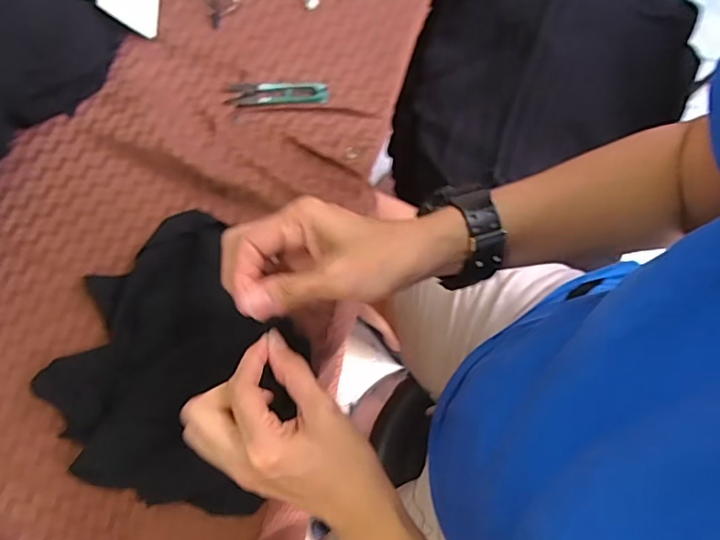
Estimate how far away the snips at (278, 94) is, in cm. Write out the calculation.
Endpoints: (228, 95), (329, 95)
Actual span ~ 10.1 cm
Apparent span = 329 - 228 = 101 px
Focal length ~ 510 px
Distance = focal length * actual span / apparent span = 510 * 10.1 / 101 = 51.0 cm
